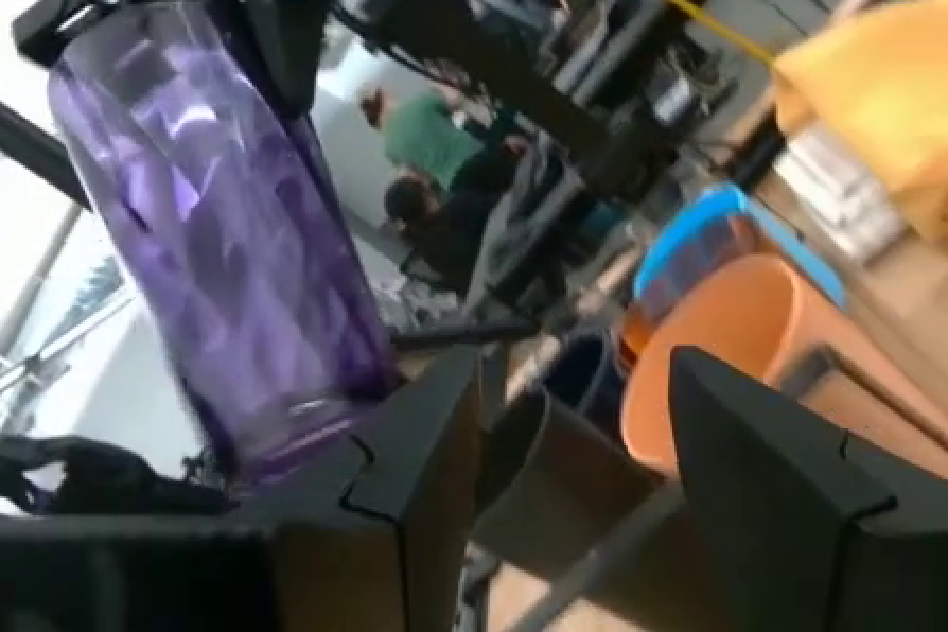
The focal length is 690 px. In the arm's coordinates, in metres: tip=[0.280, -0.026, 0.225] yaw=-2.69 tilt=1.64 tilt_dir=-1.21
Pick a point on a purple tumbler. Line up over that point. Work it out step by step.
Purple tumbler: pixel (208, 187)
Spot straight below the gripper: below the image
Error right in the image ≈ -0.072 m
Error up in the image ≈ 0.146 m
Image right, in the arm's axes = (cos(yaw), sin(yaw)) = (cos(-2.69), sin(-2.69)) = (-0.900, -0.436)
Image up, in the arm's axes = (-sin(yaw), cos(yaw)) = (0.436, -0.900)
Move = error right × image right + error up × image up = -0.072 × (-0.900, -0.436) + 0.146 × (0.436, -0.900) = (0.128, -0.100) m
Goal = tip + move = (0.280, -0.026) + (0.128, -0.100) = (0.408, -0.126) m
Distance to move = √(0.128² + (-0.100)²) = 0.162 m
Already lined up (within 0.02 m)? 0.162 ≥ 0.02, so no
